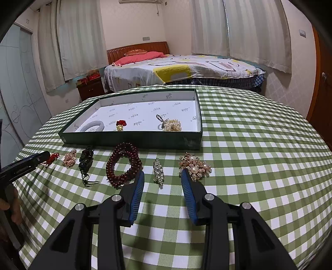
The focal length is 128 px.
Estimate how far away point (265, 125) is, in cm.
22.5
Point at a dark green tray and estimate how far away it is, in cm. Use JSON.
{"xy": [133, 141], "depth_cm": 20.9}
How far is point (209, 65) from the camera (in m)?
0.767
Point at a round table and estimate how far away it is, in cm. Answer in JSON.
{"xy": [259, 145], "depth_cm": 18.3}
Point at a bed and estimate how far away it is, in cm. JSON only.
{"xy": [182, 71], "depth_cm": 60.5}
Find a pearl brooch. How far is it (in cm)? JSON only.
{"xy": [195, 165], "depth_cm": 15.8}
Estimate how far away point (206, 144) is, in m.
0.205
